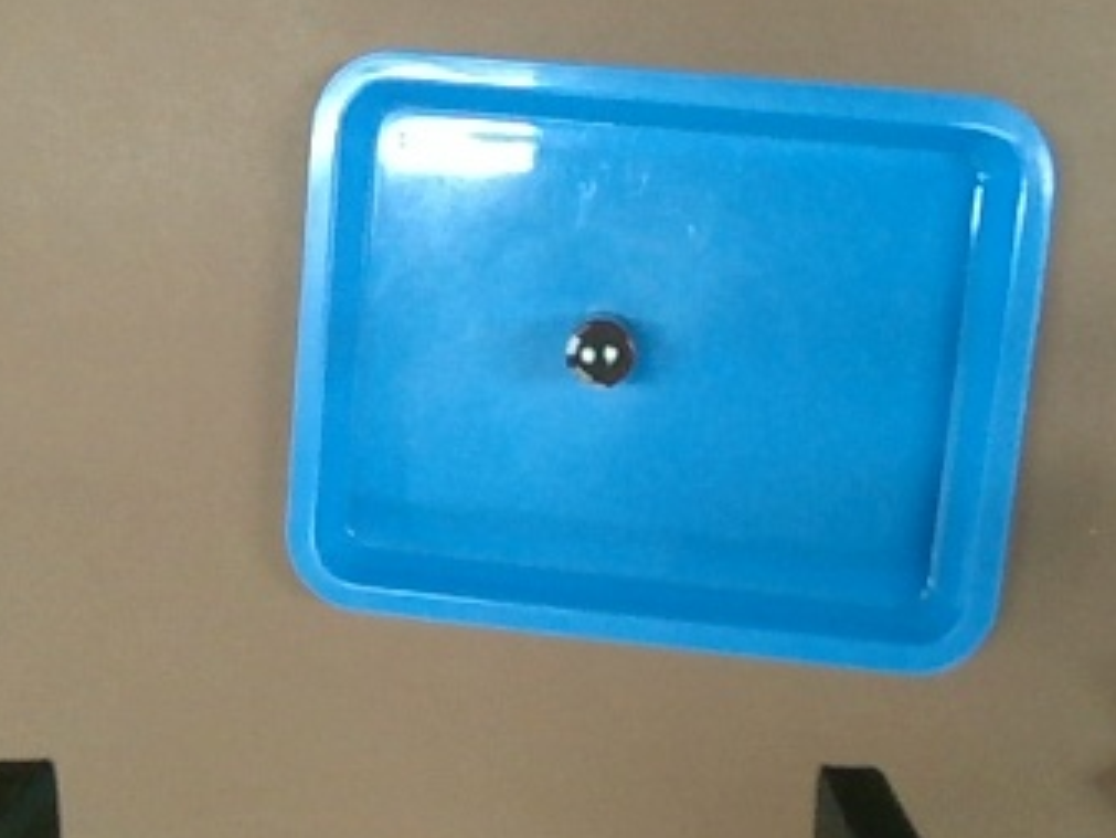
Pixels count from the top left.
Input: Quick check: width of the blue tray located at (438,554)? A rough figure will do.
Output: Around 34 cm
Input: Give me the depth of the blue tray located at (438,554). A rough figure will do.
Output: Around 64 cm
